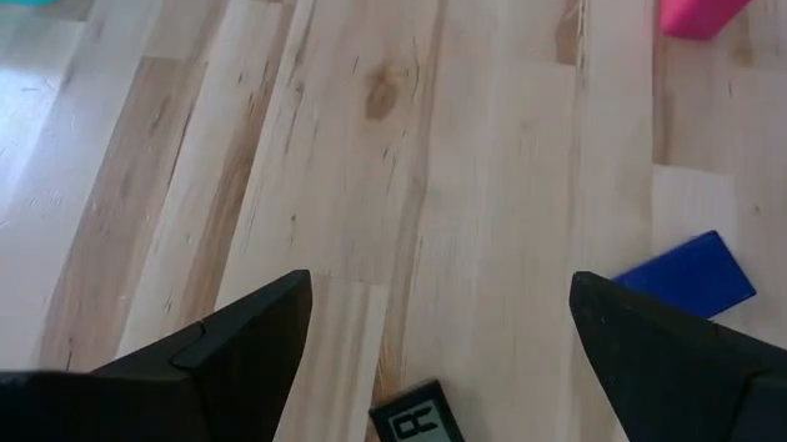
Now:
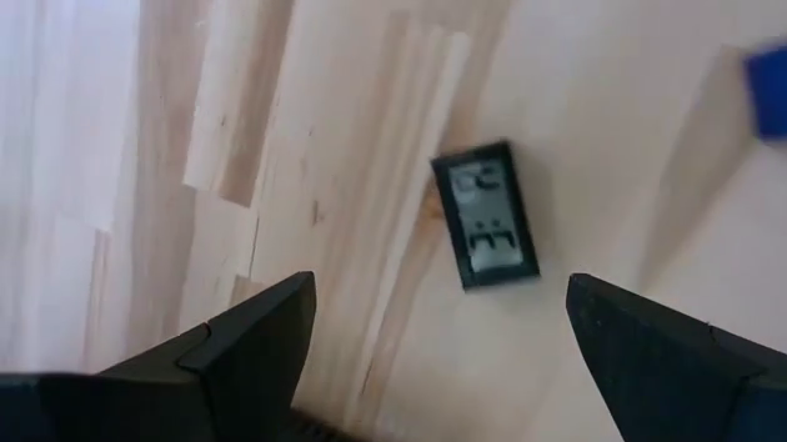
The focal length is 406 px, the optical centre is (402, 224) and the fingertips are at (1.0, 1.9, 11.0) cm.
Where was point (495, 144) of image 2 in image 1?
[426, 385]
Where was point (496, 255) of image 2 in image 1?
out of view
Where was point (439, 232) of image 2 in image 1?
out of view
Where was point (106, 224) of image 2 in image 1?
out of view
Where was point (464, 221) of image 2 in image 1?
out of view
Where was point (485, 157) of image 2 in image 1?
[418, 401]
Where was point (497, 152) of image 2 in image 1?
[429, 393]
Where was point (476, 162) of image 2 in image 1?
[411, 407]
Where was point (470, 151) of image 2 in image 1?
[403, 397]
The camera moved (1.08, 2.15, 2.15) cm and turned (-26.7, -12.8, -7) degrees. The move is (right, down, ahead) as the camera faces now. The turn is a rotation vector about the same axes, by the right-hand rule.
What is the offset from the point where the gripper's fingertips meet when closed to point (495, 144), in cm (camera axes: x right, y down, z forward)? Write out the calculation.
In image 1: (426, 385)
Lens distortion: small
With the camera's turn undone = (426, 385) rotated by (26.7, 12.8, 7) degrees = (508, 197)
Disparity in y = 197 − 144 = 53 px
Pixels from centre = 197 − 224 = -27 px
Depth = (focal length × move down − pixels from centre × move ahead) / disparity = (406 × 2.15 − (-27) × 2.15) / 53 = (872.9 − (-58.05)) / 53 = 930.95 / 53 = 17.6 cm
Right of the camera = (x − centre x) × depth / focal length = (495 − 402) × 17.6 / 406 = 4.0 cm
Down from the camera = (y − centre y) × depth / focal length = (144 − 224) × 17.6 / 406 = -3.5 cm
From the fingertips = (right, down, depth) − fingertips = (4.0, -3.5, 17.6) − (1.0, 1.9, 11.0) = (3.0, -5.4, 6.6) cm
Between the fingers? no
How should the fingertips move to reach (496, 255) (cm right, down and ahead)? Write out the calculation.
In image 1: out of view, so can't triangulate
Depth ≈ 18.0 cm
Right of the camera = (x − centre x) × depth / focal length = (496 − 402) × 18.0 / 406 = 4.2 cm
Down from the camera = (y − centre y) × depth / focal length = (255 − 224) × 18.0 / 406 = 1.4 cm
From the fingertips = (right, down, depth) − fingertips = (4.2, 1.4, 18.0) − (1.0, 1.9, 11.0) = (3.2, -0.5, 7.0) cm
Between the fingers? no
